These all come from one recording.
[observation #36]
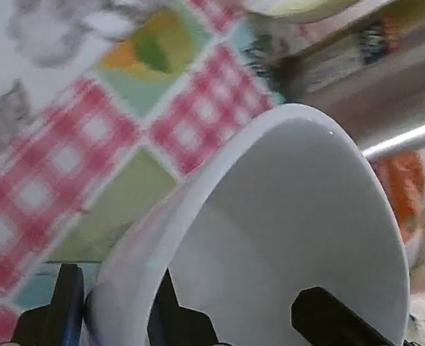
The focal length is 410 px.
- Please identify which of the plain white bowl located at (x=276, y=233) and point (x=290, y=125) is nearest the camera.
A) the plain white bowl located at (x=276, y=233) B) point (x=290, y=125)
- B
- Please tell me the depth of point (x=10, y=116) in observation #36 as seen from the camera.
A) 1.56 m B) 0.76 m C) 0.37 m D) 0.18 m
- D
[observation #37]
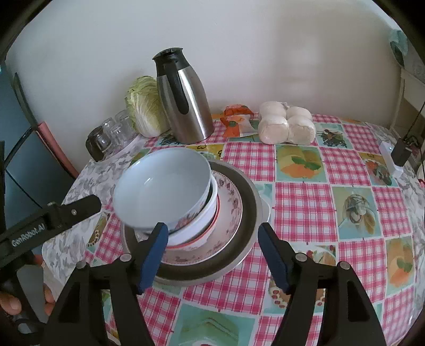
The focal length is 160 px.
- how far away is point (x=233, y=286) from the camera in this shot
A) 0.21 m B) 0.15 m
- A
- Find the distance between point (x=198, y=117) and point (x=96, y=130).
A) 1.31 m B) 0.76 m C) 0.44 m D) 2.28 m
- C
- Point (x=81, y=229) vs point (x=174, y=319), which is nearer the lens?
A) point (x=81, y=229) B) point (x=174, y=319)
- B
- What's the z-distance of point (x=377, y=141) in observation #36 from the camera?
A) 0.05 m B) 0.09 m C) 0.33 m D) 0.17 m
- C
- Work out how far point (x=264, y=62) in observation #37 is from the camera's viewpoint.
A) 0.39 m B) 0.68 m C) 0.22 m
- A
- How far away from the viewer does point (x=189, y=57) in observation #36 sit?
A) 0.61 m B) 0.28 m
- B
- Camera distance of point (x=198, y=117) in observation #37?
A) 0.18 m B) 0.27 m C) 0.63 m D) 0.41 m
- D
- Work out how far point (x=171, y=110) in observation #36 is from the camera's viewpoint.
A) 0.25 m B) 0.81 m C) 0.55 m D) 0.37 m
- A
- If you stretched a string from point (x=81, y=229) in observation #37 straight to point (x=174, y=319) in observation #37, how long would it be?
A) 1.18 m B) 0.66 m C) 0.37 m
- C
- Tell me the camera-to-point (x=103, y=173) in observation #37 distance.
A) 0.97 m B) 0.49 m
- B
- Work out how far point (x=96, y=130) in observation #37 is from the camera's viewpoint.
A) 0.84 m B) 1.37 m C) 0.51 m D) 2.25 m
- C
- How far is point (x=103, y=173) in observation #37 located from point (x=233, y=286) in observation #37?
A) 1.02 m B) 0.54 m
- B
